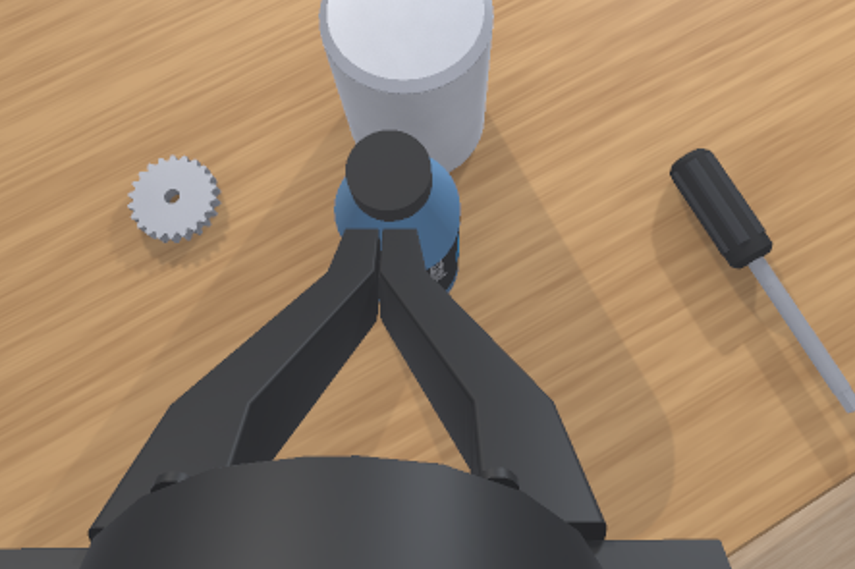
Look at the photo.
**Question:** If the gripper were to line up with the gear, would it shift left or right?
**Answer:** Should be left.

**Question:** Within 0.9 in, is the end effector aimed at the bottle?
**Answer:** No.

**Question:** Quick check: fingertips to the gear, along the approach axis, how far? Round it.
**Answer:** Approximately 8 in.

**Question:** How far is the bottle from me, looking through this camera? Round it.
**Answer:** 10 in from the camera.

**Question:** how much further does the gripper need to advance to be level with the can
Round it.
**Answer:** Approx. 6 in.

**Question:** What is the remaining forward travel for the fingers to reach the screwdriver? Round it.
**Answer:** Approximately 7 in.

